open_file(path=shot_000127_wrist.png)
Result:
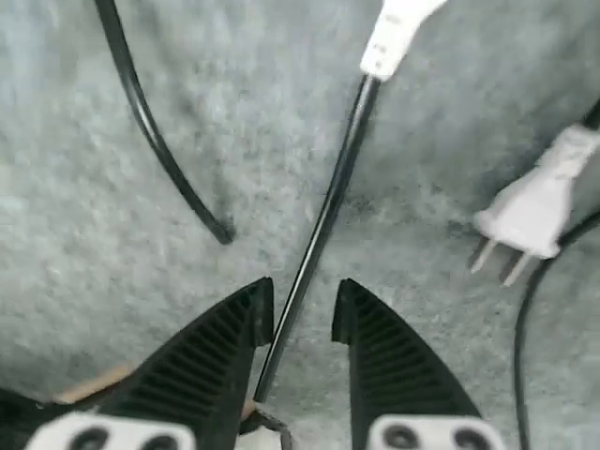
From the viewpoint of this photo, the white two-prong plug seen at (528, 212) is 0.140 m away.
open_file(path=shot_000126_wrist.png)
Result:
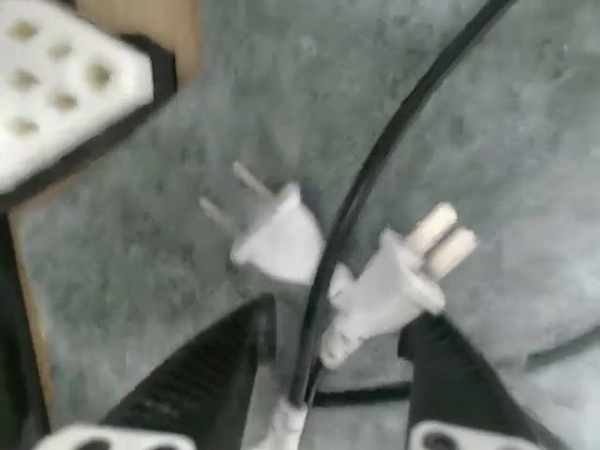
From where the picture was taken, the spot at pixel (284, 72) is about 0.112 m away.
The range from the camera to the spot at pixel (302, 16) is 0.107 m.
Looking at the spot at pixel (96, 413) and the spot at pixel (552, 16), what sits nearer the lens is the spot at pixel (552, 16).
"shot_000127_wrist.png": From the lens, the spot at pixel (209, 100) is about 0.131 m away.
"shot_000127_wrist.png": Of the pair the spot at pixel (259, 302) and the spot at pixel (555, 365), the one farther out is the spot at pixel (555, 365).
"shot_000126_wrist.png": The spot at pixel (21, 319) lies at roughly 0.133 m from the camera.
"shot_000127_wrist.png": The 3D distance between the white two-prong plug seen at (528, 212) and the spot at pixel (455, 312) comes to 0.050 m.
